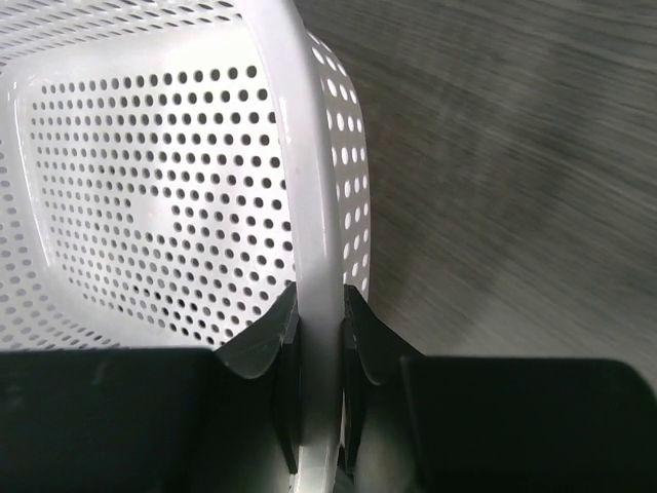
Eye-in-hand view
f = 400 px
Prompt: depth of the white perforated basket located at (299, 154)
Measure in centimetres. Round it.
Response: 10 cm

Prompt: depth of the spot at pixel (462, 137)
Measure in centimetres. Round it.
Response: 17 cm

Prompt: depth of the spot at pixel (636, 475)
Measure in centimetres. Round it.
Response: 3 cm

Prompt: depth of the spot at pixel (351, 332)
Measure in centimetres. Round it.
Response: 10 cm

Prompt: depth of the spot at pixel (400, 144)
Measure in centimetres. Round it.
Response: 19 cm

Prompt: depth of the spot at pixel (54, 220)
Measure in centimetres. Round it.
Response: 31 cm

